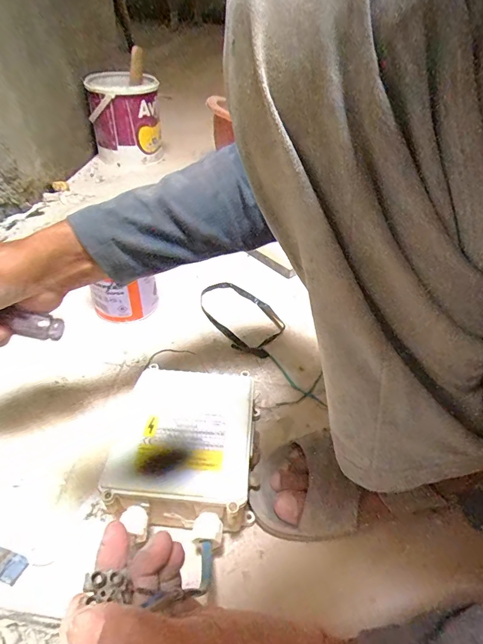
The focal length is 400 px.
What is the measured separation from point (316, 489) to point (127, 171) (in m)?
0.988

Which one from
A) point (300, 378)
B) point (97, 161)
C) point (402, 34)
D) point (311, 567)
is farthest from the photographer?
point (97, 161)

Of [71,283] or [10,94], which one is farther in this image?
[10,94]

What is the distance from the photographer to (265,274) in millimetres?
730

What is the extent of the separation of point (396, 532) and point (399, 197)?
1.214 feet

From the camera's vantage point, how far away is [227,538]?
38.2cm

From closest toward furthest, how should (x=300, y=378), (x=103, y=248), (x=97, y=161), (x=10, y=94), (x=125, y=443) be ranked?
(x=103, y=248), (x=125, y=443), (x=300, y=378), (x=10, y=94), (x=97, y=161)

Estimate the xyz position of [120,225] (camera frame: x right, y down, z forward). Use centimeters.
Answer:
(-10.0, -8.0, 33.0)

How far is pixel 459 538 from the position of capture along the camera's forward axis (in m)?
0.388

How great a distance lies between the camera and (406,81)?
0.398 feet

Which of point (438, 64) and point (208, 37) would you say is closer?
point (438, 64)

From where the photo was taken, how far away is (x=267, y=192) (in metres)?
0.184

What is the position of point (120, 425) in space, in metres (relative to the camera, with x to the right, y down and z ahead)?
(-0.145, 0.125, 0.478)

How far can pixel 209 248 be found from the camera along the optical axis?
0.365 meters

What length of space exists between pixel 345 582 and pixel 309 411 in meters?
0.184

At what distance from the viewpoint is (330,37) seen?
0.122 metres

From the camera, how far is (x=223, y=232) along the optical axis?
35.5cm

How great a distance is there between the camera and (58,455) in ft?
1.472

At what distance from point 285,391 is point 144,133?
34.46 inches

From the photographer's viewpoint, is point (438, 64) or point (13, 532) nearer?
point (438, 64)

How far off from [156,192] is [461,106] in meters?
0.259

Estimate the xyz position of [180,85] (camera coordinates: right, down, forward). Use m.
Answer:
(-0.177, -0.692, 1.162)

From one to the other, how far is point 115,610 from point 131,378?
362mm
